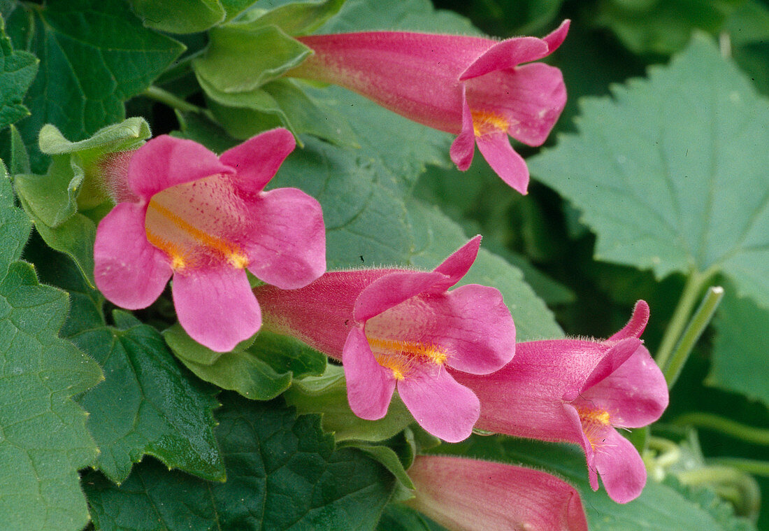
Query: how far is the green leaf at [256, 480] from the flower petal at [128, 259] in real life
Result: 6.7 cm.
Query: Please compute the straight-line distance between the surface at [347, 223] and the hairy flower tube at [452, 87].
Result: 4.5 cm.
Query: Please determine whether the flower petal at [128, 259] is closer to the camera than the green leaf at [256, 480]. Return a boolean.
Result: True
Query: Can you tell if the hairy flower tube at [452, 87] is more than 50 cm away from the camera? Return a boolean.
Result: False
